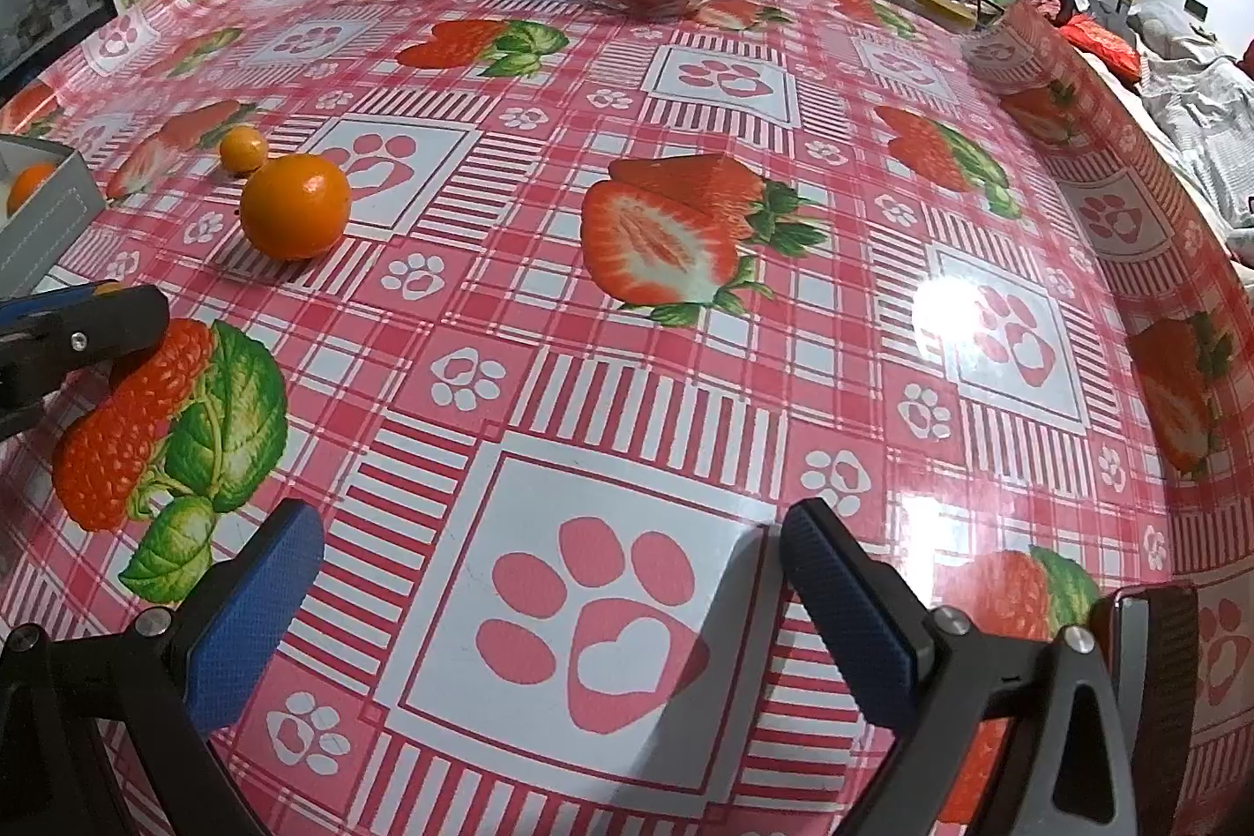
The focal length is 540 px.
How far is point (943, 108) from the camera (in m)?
0.246
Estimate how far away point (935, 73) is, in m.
0.280
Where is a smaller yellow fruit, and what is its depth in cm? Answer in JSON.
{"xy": [242, 149], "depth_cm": 18.4}
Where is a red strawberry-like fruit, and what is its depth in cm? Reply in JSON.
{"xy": [649, 249], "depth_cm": 16.2}
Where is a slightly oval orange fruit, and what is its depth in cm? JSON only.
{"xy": [296, 201], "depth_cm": 14.0}
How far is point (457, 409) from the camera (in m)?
0.130
